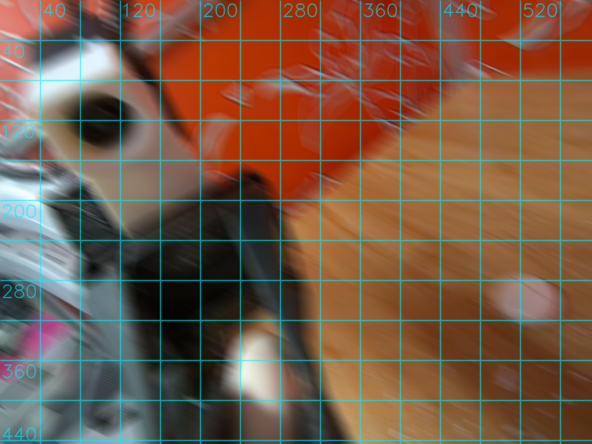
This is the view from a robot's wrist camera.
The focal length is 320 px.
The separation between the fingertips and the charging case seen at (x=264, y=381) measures 0.7in.
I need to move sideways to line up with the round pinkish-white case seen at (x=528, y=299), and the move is 9.6in right.
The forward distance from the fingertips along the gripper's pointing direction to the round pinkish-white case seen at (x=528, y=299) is 7.0in.
